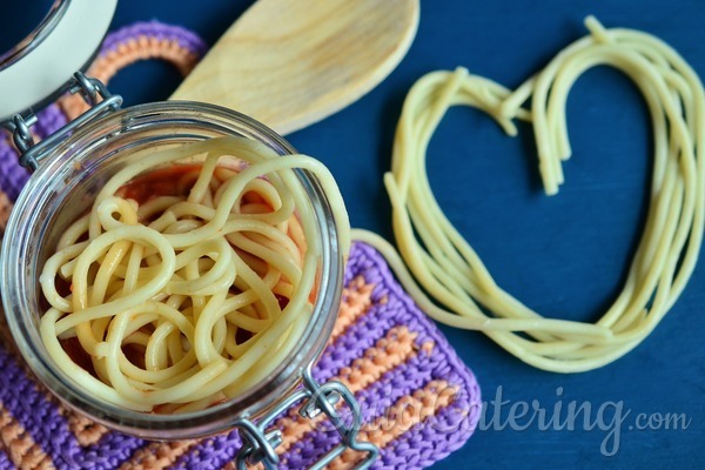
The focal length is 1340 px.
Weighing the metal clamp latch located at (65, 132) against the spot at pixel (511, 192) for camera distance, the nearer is the metal clamp latch located at (65, 132).
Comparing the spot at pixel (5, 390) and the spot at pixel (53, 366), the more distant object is the spot at pixel (5, 390).
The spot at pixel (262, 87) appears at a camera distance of 15 in.
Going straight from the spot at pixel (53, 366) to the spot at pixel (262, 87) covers 5 in.
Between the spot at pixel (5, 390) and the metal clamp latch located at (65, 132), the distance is 3 in.
